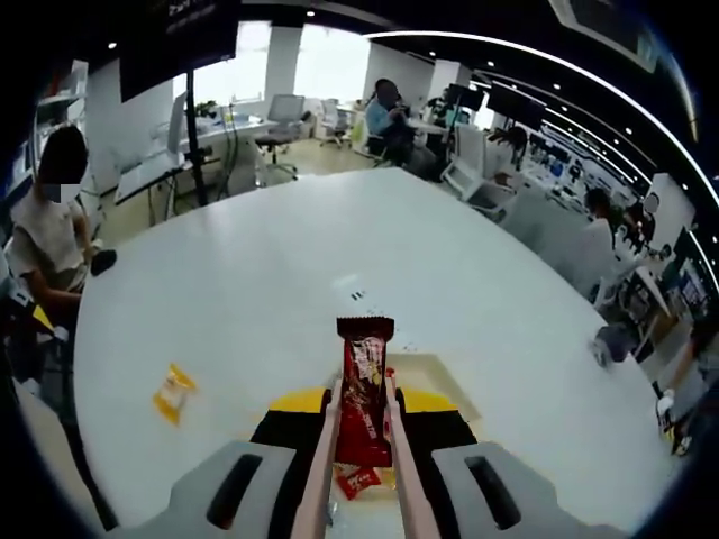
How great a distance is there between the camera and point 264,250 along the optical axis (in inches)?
17.45

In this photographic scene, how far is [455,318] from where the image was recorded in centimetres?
39.3

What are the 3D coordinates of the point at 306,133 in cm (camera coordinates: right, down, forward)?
(-114.3, -284.3, 396.7)

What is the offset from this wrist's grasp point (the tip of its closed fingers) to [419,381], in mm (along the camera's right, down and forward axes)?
(63, 84, 162)

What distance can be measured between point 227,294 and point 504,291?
0.558 metres

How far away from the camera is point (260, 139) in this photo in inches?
79.22

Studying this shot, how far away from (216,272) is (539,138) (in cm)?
676.2

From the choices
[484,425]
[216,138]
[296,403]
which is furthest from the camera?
[216,138]

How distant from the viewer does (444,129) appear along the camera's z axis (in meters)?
3.116

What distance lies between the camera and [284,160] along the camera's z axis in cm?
295.1

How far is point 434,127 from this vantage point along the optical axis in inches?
119.49

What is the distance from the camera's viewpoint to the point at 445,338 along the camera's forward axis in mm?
358

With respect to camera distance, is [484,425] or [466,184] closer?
[484,425]

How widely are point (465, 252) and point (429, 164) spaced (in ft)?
6.143

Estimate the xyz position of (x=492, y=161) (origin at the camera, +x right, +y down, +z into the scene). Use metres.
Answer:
(0.898, -0.811, 1.341)

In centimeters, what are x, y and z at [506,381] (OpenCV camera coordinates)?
(23.0, 16.9, 30.8)

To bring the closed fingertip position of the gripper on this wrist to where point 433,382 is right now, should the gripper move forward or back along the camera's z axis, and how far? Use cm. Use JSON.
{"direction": "forward", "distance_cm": 16.0}

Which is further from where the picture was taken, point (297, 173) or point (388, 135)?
point (297, 173)

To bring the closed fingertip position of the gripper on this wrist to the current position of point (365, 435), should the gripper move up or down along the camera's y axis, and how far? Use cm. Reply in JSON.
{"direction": "down", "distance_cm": 3.0}

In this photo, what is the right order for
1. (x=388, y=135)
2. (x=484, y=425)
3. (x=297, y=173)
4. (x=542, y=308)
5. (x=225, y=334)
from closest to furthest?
1. (x=484, y=425)
2. (x=225, y=334)
3. (x=542, y=308)
4. (x=388, y=135)
5. (x=297, y=173)

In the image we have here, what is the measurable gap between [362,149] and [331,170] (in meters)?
1.001

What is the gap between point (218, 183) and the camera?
2.198 m

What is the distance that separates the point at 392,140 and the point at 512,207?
1.592 metres

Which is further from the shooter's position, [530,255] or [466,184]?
[466,184]

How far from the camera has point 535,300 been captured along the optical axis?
0.463m

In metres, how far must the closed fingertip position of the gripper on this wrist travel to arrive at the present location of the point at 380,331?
0.028

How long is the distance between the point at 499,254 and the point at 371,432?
24.06 inches
